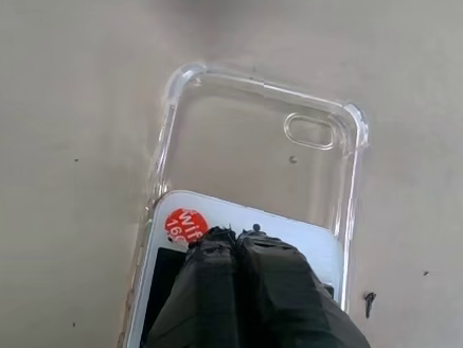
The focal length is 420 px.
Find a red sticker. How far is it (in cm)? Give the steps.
Position in the image: (185, 225)
Opposite edges: (164, 225), (207, 225)
Span in the image = 207 - 164 = 43 px
Actual span ≈ 1.1 cm
Depth = focal length × actual span / span in the image = 420 × 1.1 / 43 = 10.7 cm
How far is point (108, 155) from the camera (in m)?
0.115
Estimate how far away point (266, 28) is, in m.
0.125
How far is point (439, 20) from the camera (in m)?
0.134
